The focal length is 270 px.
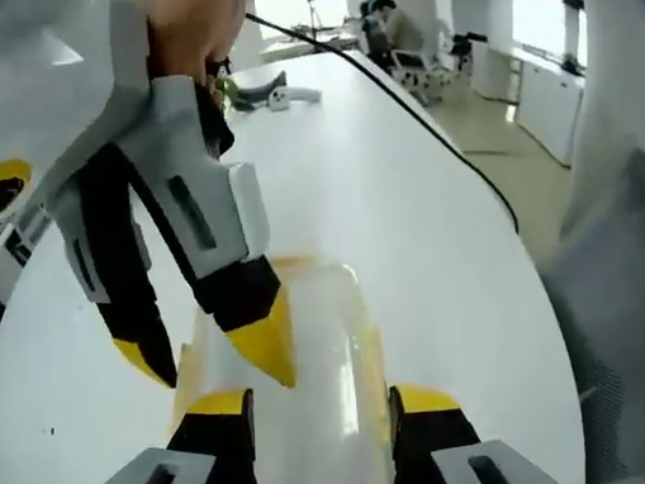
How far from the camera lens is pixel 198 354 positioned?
8.42 inches

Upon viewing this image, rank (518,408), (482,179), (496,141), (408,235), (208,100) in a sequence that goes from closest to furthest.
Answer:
(208,100) → (518,408) → (408,235) → (482,179) → (496,141)

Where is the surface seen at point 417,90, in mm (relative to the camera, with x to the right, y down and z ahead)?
(1075, -1758, 2604)

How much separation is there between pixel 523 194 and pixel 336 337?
2012 millimetres

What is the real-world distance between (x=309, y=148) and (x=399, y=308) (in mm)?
315

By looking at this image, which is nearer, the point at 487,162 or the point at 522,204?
the point at 522,204

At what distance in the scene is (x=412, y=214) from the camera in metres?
0.292

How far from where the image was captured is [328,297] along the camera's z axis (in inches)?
9.34

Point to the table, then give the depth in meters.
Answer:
[418, 227], 0.279 meters

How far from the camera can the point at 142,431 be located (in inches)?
6.30

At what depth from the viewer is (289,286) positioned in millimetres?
251

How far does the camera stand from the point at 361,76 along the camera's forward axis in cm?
77.4

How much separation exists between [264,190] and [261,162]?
88 mm

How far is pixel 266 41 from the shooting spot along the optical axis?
3.961 m

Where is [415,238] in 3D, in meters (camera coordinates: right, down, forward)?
(0.096, -0.004, 0.268)

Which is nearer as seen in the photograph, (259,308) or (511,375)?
(259,308)

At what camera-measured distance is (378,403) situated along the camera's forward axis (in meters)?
0.167

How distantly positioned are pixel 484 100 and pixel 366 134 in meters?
3.650

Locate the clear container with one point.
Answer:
(303,416)
